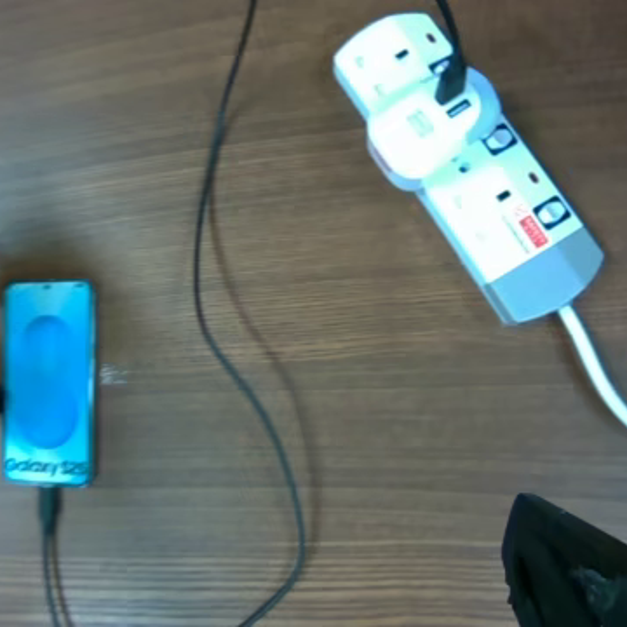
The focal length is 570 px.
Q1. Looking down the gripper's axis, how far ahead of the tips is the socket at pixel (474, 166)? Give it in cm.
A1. 27.2 centimeters from the fingertips.

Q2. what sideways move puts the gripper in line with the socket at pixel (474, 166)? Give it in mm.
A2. That's 143 millimeters right.

